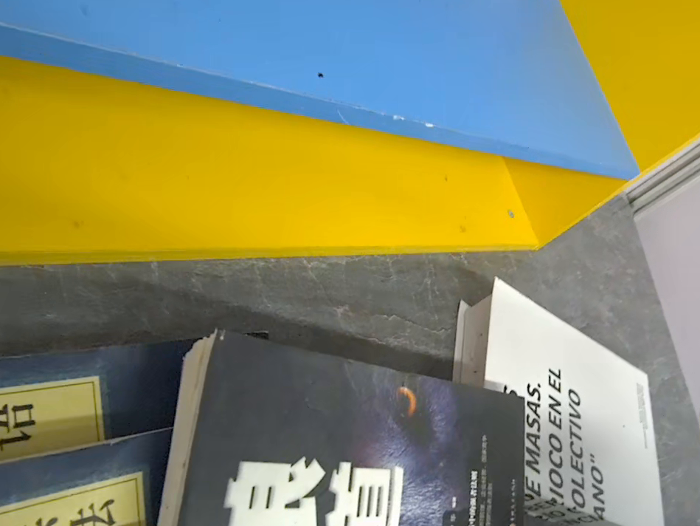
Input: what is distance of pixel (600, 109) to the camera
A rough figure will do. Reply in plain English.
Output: That's 437 millimeters.
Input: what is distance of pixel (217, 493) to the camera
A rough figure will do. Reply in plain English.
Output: That's 223 millimeters.
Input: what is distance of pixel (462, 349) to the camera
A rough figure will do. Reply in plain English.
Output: That's 411 millimeters.
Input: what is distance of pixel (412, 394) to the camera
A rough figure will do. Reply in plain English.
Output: That's 286 millimeters.
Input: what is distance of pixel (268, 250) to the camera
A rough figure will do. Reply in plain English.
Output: That's 354 millimeters.
